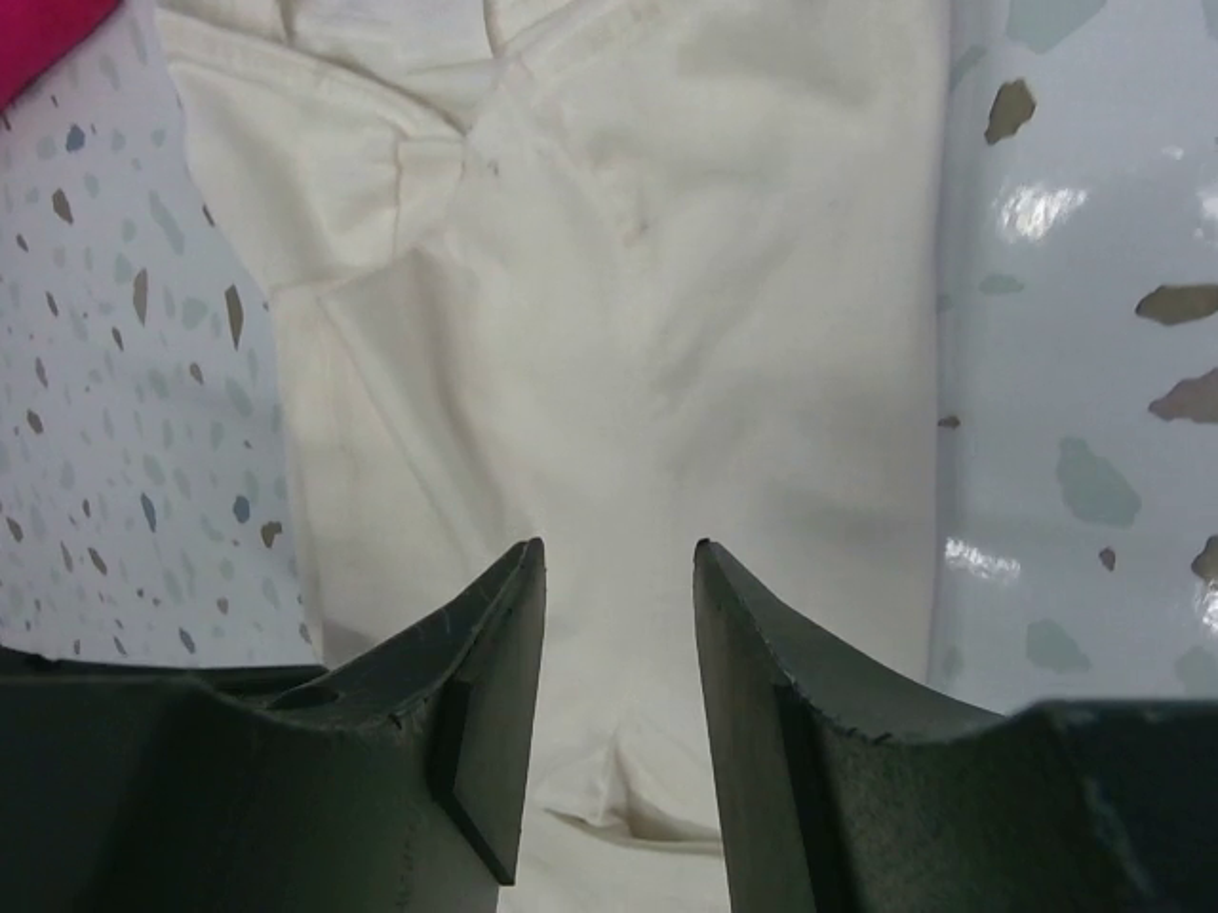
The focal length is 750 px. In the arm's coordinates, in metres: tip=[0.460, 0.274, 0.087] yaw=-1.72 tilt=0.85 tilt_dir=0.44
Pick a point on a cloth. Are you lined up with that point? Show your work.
Cloth: pixel (594, 265)
Spot straight below the gripper: (753, 490)
Offset right in the image: about -0.049 m
Offset up in the image: about 0.061 m
Image right, in the arm's axes = (cos(yaw), sin(yaw)) = (cos(-1.72), sin(-1.72)) = (-0.149, -0.989)
Image up, in the arm's axes = (-sin(yaw), cos(yaw)) = (0.989, -0.149)
Move = offset right * image right + offset up * image up = -0.049 * (-0.149, -0.989) + 0.061 * (0.989, -0.149) = (0.068, 0.039) m
Goal = tip + move = (0.460, 0.274) + (0.068, 0.039) = (0.528, 0.313) m
Length of the move = sqrt(0.068^2 + 0.039^2) = 0.078 m
Lined up (within 0.02 m)? 0.078 >= 0.02, so no
